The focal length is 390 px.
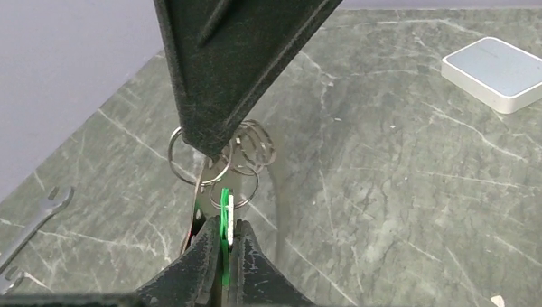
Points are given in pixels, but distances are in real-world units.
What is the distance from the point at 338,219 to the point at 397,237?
0.193 ft

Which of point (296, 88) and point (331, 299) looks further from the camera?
point (296, 88)

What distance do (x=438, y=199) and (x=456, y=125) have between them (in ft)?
0.335

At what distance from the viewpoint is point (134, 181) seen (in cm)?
51.3

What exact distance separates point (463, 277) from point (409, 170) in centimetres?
12.4

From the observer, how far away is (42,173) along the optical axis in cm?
58.5

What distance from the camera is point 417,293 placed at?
1.050 feet

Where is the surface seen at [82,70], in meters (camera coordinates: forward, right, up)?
(0.647, -0.317, 0.139)

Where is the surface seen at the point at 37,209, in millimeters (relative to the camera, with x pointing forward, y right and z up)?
(527, -331, -78)

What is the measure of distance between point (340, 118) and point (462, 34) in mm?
214

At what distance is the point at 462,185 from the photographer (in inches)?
15.04

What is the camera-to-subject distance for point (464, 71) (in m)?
0.463

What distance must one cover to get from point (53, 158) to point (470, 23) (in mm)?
650

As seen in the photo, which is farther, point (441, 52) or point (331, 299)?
point (441, 52)

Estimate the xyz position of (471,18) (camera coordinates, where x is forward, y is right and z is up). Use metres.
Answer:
(0.568, 0.278, 0.186)

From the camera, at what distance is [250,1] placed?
10.9cm

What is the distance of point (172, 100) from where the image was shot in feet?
2.054

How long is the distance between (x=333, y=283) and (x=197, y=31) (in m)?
0.287

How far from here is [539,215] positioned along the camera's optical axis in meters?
0.342

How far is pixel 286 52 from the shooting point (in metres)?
0.112

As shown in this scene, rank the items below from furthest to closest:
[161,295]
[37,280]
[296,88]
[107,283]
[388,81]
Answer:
[296,88] → [388,81] → [37,280] → [107,283] → [161,295]

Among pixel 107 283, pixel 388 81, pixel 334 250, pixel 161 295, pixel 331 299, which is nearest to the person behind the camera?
pixel 161 295

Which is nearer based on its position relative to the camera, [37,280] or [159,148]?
[37,280]
